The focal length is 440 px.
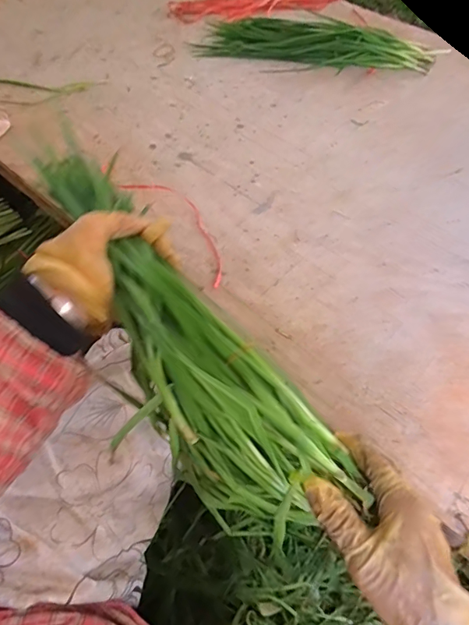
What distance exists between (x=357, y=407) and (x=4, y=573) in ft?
1.142

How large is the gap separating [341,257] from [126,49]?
2.054 feet

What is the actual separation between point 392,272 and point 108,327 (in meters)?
0.384

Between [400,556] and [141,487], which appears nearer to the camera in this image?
[400,556]

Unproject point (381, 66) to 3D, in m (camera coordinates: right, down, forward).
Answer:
(0.285, -0.477, 0.853)

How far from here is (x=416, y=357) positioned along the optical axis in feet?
1.623

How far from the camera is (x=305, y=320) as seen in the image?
0.515m

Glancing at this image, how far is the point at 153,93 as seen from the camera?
30.28 inches

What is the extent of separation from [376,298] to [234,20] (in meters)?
0.738

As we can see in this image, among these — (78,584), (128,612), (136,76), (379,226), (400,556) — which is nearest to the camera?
(400,556)

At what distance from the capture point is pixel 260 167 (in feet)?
2.206

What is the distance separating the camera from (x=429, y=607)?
0.823 feet

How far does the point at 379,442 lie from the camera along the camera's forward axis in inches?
17.13

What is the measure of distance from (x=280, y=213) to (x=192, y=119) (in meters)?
0.256

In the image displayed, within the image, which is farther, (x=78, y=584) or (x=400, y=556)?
(x=78, y=584)

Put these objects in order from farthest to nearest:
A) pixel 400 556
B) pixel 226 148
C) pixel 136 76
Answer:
pixel 136 76
pixel 226 148
pixel 400 556

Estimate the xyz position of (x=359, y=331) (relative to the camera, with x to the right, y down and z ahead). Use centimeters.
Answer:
(14.5, 2.2, 50.9)

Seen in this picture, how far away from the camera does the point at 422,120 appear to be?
761 mm

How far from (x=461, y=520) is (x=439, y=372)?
0.152 m

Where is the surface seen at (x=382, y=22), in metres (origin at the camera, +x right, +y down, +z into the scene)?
(0.329, -0.643, 0.974)

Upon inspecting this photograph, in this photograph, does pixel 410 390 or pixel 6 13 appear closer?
pixel 410 390

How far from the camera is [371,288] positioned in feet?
1.791

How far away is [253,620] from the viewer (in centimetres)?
50.0
